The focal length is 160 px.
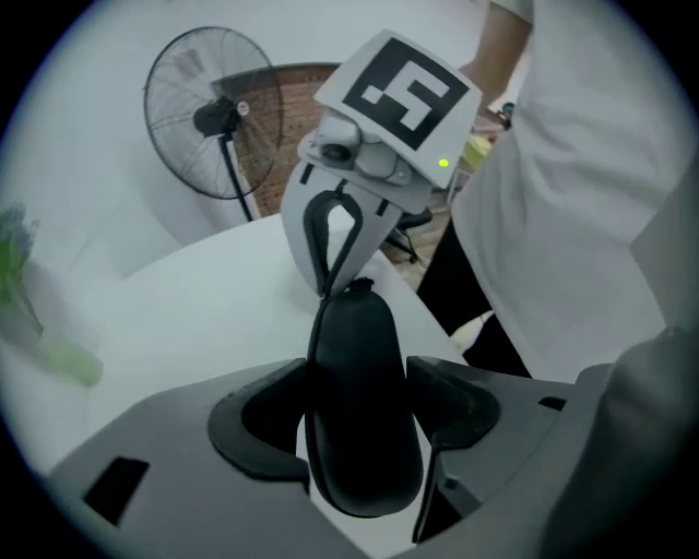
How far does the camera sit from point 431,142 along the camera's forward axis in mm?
70

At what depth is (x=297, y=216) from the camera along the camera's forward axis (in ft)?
0.410

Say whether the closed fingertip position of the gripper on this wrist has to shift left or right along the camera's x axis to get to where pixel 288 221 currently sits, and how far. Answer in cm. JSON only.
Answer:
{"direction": "left", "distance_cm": 6.2}

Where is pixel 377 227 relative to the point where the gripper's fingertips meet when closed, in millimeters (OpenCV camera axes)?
(11, -95, 19)

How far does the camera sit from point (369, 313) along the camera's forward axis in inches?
4.76

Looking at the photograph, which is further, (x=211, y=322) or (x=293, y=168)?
(x=293, y=168)

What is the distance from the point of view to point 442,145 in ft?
0.228

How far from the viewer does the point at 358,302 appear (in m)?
0.125

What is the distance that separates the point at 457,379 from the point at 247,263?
275 mm

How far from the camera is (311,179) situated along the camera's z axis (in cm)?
11.4

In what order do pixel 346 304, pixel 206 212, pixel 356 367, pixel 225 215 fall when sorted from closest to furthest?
pixel 356 367
pixel 346 304
pixel 206 212
pixel 225 215

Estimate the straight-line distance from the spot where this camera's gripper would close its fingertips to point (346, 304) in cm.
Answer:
4.0

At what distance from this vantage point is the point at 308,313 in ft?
0.581

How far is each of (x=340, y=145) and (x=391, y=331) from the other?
0.420ft

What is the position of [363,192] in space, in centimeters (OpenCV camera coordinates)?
(0.7, -6.6, 11.7)

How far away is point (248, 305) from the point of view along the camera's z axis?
18.1 cm

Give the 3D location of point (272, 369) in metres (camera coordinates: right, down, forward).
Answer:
(-0.044, 0.049, 0.077)

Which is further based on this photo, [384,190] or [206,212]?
[206,212]

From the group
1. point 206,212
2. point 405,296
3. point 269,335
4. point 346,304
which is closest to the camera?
point 346,304

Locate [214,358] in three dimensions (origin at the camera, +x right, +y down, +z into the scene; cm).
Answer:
(-15.1, 8.6, 13.6)

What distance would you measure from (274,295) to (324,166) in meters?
0.154

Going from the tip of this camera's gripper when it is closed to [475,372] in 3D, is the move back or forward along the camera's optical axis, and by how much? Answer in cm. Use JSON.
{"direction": "back", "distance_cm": 4.7}

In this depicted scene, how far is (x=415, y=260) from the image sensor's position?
1.229 meters

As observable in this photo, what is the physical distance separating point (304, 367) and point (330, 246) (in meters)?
0.186

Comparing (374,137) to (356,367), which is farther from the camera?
(356,367)

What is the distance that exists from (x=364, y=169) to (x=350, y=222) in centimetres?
19.9

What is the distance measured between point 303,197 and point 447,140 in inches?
4.16
